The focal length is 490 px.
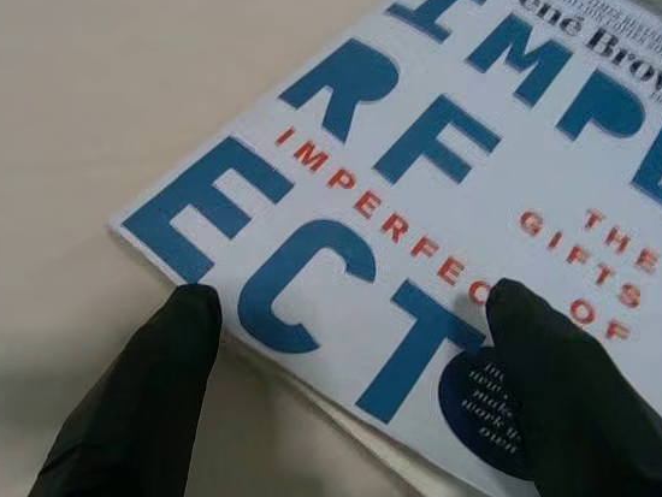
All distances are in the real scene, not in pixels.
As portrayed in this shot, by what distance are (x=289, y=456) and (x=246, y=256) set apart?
47 mm

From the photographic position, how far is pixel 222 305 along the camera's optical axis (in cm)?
10.9

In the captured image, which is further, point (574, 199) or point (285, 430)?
point (574, 199)

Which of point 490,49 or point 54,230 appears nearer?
point 54,230

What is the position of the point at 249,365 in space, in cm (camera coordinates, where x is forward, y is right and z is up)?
(11.9, -2.0, -2.8)

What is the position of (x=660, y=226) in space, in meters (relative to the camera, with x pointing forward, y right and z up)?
(0.149, 0.098, 0.006)

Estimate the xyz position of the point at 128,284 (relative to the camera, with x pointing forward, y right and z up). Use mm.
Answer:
(121, -50, -9)

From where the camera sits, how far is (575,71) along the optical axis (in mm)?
173

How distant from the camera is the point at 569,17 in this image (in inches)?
7.21

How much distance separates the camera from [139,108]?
0.459 ft

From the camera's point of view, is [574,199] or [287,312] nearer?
[287,312]

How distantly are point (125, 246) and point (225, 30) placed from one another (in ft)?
0.259

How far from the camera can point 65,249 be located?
120mm

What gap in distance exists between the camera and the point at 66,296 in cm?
11.6

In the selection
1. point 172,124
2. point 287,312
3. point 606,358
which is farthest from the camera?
point 172,124

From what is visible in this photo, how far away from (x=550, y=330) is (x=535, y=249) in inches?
1.99

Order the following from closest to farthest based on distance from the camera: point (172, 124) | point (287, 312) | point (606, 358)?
point (606, 358)
point (287, 312)
point (172, 124)

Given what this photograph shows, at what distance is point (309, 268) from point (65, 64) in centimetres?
9.8

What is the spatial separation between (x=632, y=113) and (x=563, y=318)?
0.378 ft

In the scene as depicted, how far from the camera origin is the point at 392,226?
126 mm

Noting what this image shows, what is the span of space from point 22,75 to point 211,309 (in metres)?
0.101

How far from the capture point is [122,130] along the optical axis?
13.6cm

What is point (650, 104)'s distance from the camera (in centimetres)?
17.1
